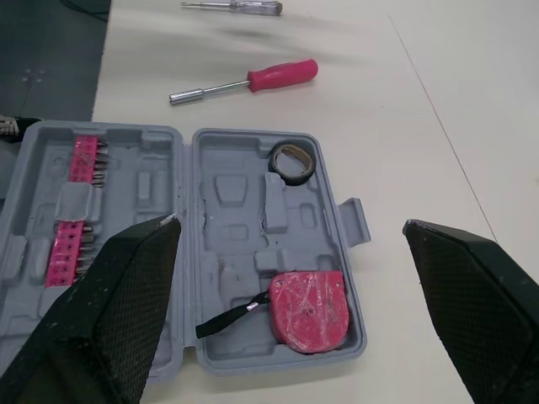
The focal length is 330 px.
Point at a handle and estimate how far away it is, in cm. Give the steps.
Location: (285, 75)
Endpoints: (281, 65), (285, 86)
Apparent size = √((285 − 281)² + (86 − 65)²) = 21 px
True size ≈ 2.2 cm
Depth = focal length × true size ÷ apparent size = 330 × 2.2 ÷ 21 = 34.6 cm
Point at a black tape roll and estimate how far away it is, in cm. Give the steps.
Location: (289, 149)
Endpoints: (274, 149), (308, 178)
Apparent size = √((308 − 274)² + (178 − 149)²) = 45 px
True size ≈ 4.2 cm
Depth = focal length × true size ÷ apparent size = 330 × 4.2 ÷ 45 = 30.8 cm
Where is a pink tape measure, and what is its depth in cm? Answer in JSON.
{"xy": [307, 300], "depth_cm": 23.7}
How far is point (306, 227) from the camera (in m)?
0.28
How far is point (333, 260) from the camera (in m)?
0.27
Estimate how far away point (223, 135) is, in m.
0.29
